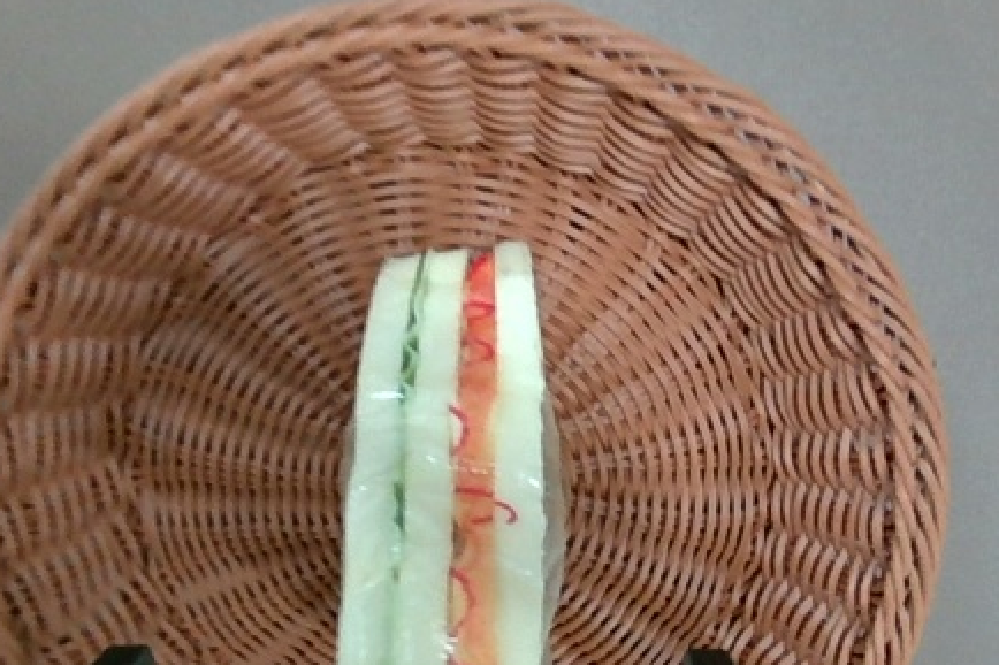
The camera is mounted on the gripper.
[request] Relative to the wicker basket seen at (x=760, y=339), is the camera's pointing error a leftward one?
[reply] yes
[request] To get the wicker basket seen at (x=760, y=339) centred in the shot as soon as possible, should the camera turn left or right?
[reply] right
